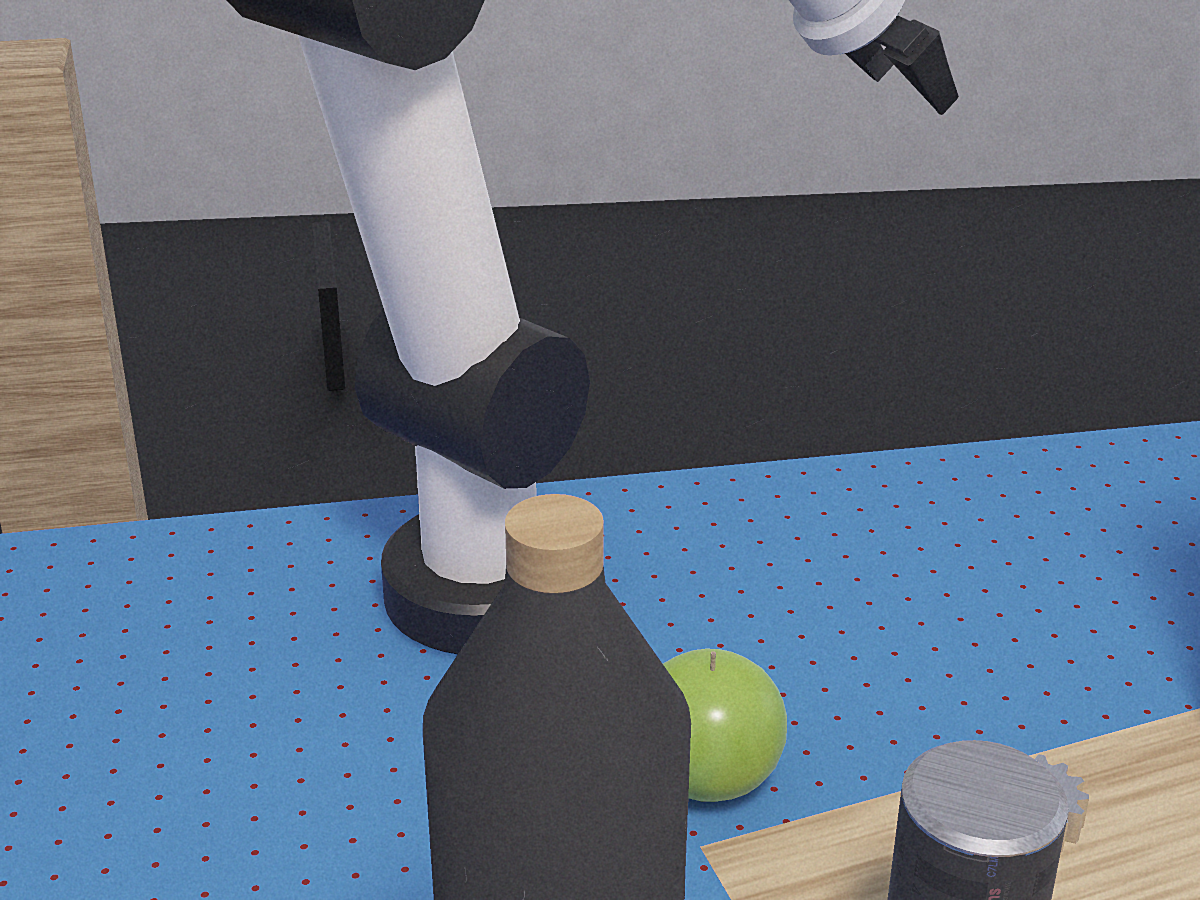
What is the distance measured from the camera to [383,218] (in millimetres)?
831

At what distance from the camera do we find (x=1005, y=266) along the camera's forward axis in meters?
3.442

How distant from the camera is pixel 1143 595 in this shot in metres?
1.023

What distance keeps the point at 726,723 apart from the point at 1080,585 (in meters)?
0.298

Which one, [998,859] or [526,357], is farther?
[526,357]

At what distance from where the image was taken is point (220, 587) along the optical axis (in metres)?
1.028

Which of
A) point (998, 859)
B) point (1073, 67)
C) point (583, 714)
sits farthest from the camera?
point (1073, 67)

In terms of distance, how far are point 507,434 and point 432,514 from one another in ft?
0.272

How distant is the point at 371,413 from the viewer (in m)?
0.946

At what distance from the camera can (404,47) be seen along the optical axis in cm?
75.1

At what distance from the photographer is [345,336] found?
10.477 ft

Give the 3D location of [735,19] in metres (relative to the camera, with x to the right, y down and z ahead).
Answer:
(0.270, -0.857, 3.512)

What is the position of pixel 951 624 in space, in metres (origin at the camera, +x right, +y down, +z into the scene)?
(0.199, 0.099, 1.000)

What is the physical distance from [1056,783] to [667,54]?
2.971 m

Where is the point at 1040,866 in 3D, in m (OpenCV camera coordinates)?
(0.173, 0.164, 0.695)

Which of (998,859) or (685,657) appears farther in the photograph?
(685,657)

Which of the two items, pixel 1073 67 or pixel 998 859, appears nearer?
pixel 998 859

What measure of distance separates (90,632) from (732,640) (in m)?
0.360

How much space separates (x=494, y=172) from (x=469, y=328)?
110.39 inches

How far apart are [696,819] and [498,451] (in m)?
0.209

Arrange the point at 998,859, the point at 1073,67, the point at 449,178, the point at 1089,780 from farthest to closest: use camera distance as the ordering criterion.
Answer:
the point at 1073,67 > the point at 1089,780 > the point at 449,178 > the point at 998,859

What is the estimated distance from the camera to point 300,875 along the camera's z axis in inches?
32.87

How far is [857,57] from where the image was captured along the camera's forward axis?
48.10 inches
